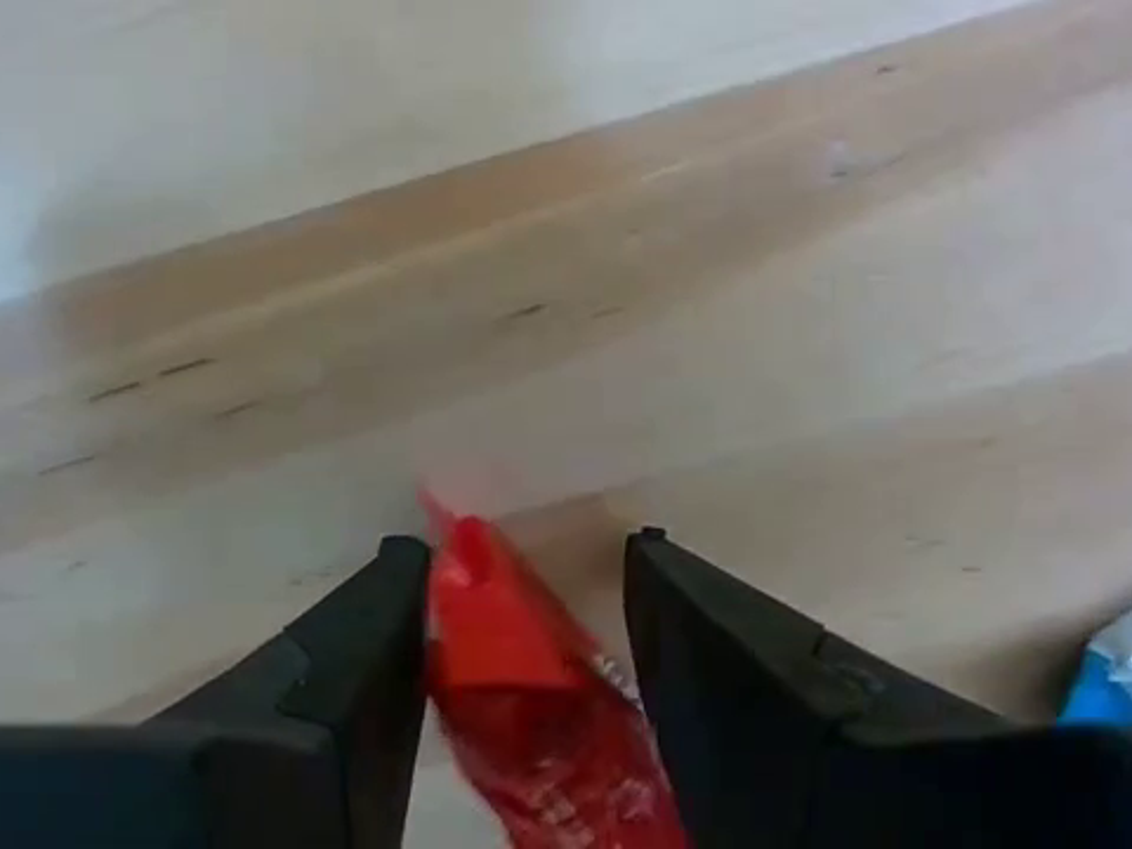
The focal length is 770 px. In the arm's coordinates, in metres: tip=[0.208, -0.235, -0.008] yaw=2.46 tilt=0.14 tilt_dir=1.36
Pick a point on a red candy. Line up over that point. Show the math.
Red candy: at (522, 685)
Where the gripper would land: (530, 565)
Error right in the image ≈ -0.003 m
Error up in the image ≈ -0.005 m
Image right, in the arm's axes = (cos(yaw), sin(yaw)) = (cos(2.46), sin(2.46)) = (-0.777, 0.630)
Image up, in the arm's axes = (-sin(yaw), cos(yaw)) = (-0.630, -0.777)
Move = error right * image right + error up * image up = -0.003 * (-0.777, 0.630) + (-0.005) * (-0.630, -0.777) = (0.005, 0.002) m
New position = tip + move = (0.208, -0.235) + (0.005, 0.002) = (0.213, -0.233) m
Distance to move = sqrt(0.005^2 + 0.002^2) = 0.005 m
Already lined up (within 0.02 m)? 0.005 < 0.02, so yes
